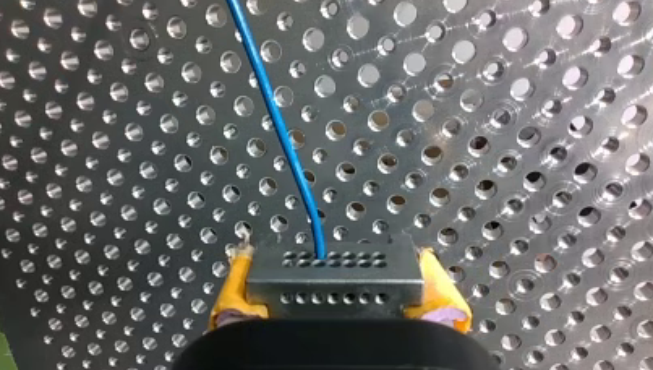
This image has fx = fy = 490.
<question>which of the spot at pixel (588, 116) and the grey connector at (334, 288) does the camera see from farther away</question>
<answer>The spot at pixel (588, 116)</answer>
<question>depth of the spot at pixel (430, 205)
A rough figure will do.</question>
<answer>0.23 m</answer>
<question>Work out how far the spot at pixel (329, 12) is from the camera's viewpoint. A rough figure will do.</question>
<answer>0.21 m</answer>
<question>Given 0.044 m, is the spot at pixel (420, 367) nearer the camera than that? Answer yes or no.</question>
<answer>No</answer>
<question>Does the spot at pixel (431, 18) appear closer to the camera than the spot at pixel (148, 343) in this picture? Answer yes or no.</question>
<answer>Yes</answer>
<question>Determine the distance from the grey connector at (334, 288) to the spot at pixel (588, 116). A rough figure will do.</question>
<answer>0.15 m</answer>
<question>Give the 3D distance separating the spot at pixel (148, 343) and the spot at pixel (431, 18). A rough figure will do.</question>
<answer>0.24 m</answer>
